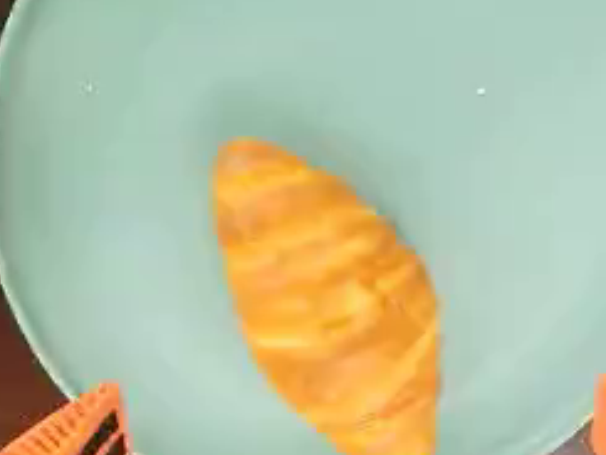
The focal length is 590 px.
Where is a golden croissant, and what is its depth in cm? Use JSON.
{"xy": [332, 297], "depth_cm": 19.2}
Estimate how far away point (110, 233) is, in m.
0.209
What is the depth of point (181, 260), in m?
0.215
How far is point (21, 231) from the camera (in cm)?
20.1
